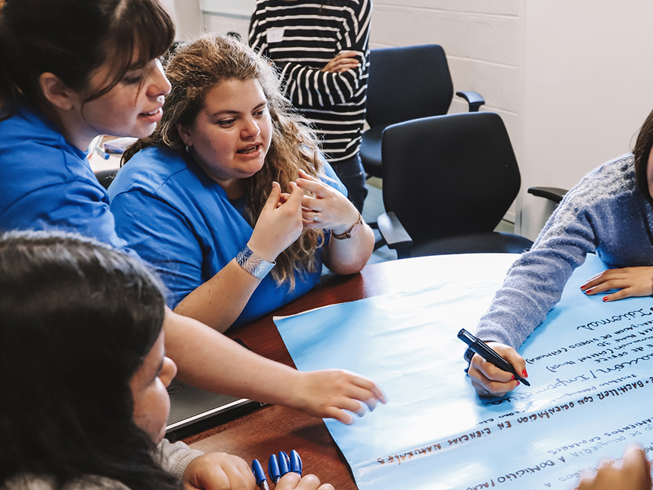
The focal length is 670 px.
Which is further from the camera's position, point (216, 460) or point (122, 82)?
point (122, 82)

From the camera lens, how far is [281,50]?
7.62 ft

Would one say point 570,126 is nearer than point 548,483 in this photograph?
No

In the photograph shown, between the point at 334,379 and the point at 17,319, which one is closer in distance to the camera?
the point at 17,319

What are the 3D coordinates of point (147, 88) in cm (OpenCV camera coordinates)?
(-26, -23, 105)

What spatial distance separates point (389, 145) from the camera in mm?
1985

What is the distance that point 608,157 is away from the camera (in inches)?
84.6

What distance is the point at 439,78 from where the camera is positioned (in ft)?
10.1

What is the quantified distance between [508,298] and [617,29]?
4.16 feet

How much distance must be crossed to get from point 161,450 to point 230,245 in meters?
0.59

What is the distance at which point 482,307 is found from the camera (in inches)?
48.1

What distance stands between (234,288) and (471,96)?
6.89ft

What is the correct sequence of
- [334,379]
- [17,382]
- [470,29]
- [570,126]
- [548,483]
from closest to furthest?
[17,382]
[548,483]
[334,379]
[570,126]
[470,29]

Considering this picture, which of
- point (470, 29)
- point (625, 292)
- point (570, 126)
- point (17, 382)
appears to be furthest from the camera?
point (470, 29)

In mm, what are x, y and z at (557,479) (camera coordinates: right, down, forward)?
(277, 282, 770)

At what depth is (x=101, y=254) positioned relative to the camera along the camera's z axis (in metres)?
0.60

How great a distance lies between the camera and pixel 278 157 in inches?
56.6

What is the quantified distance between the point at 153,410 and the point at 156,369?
0.14 feet

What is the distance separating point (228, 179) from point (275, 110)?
208 millimetres

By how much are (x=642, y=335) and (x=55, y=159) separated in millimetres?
943

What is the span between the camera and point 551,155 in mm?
2360

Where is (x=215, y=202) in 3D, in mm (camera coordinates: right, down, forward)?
(-214, -82, 1352)

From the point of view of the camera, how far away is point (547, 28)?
222 cm
